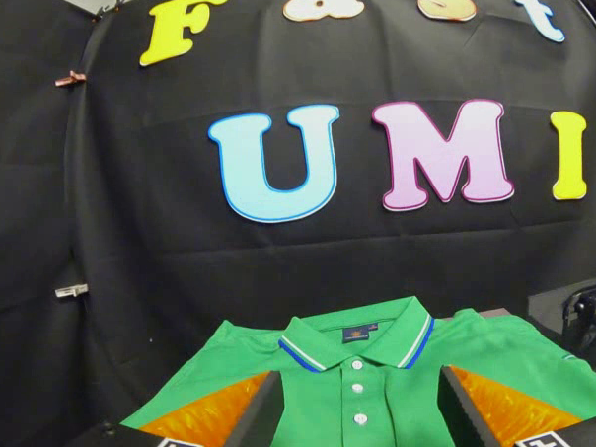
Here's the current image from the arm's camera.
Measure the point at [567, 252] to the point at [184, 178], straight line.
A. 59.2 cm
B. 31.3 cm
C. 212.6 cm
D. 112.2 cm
D. 112.2 cm
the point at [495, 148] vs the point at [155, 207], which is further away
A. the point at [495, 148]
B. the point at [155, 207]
B. the point at [155, 207]
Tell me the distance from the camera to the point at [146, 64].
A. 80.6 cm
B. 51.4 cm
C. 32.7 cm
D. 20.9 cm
A. 80.6 cm
